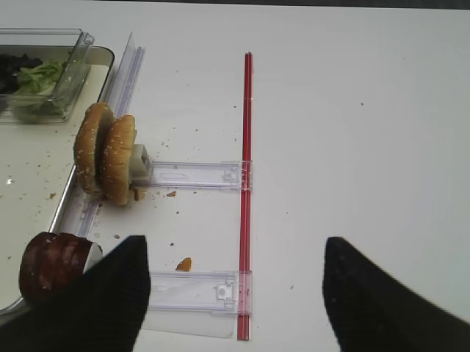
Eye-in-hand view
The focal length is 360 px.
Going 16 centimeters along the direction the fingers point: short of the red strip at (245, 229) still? yes
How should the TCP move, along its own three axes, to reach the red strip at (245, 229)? 1.0 centimeters to the right, then 12.5 centimeters down, then 22.3 centimeters forward
